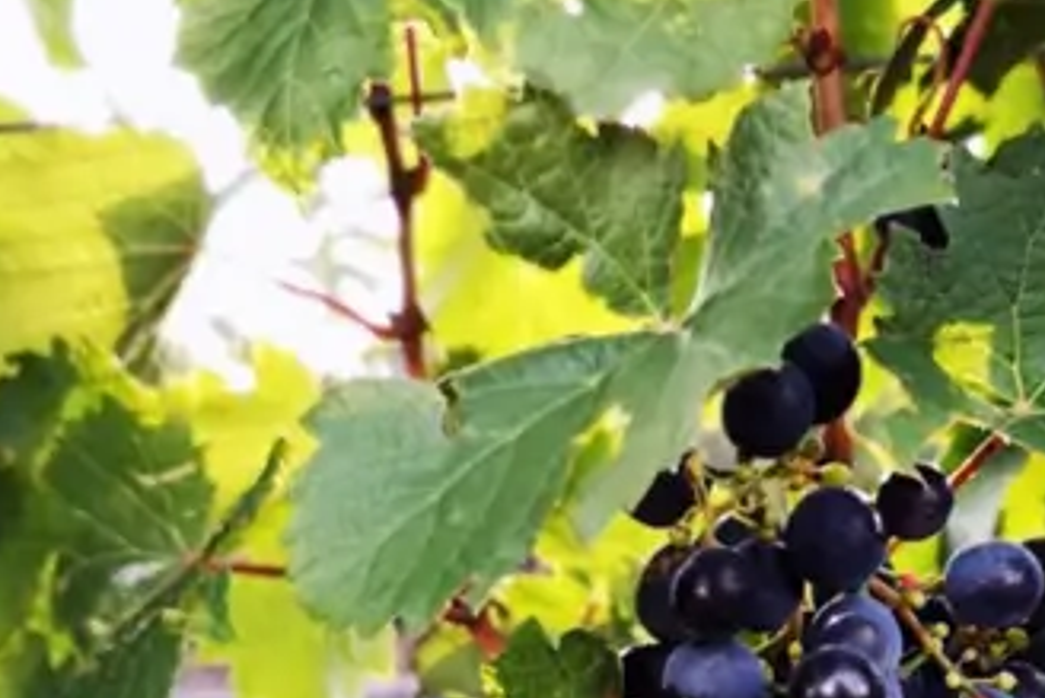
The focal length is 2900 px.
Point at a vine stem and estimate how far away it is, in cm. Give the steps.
Location: (403, 208)
Endpoints: (406, 27), (415, 377)
Size in pixels = √((415 − 406)² + (377 − 27)²) = 350 px
Real size ≈ 7.2 cm
Distance from the camera = focal length × real size / size in pixels = 2900 × 7.2 / 350 = 59.7 cm
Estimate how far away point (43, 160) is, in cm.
67.9
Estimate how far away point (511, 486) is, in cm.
44.5
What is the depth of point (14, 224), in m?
0.680
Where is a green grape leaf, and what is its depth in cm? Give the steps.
Location: (533, 406)
Endpoints: (304, 591), (935, 145)
Size in pixels = √((935 − 304)² + (591 − 145)²) = 773 px
Real size ≈ 11.9 cm
Distance from the camera = focal length × real size / size in pixels = 2900 × 11.9 / 773 = 44.6 cm
